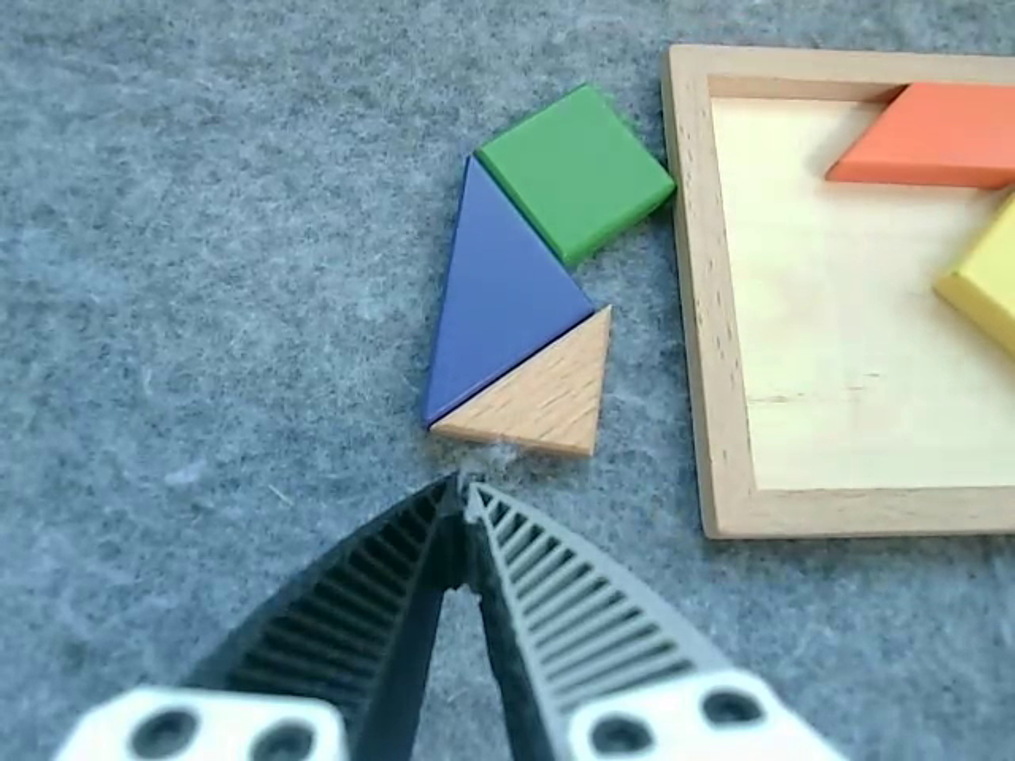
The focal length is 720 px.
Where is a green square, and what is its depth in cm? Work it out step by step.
Location: (574, 168)
Edge pixels: (532, 115), (623, 229)
Span in the image = √((623 - 532)² + (229 - 115)²) = 146 px
Physical span ≈ 3.2 cm
Depth = focal length × physical span / span in the image = 720 × 3.2 / 146 = 15.8 cm
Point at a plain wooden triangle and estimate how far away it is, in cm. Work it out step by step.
Location: (541, 403)
Edge pixels: (519, 366), (580, 456)
Span in the image = √((580 - 519)² + (456 - 366)²) = 109 px
Physical span ≈ 2.2 cm
Depth = focal length × physical span / span in the image = 720 × 2.2 / 109 = 14.5 cm
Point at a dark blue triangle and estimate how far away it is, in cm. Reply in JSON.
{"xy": [500, 294], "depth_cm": 15.2}
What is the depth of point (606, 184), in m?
0.16
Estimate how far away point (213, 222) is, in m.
0.15
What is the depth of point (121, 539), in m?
0.14
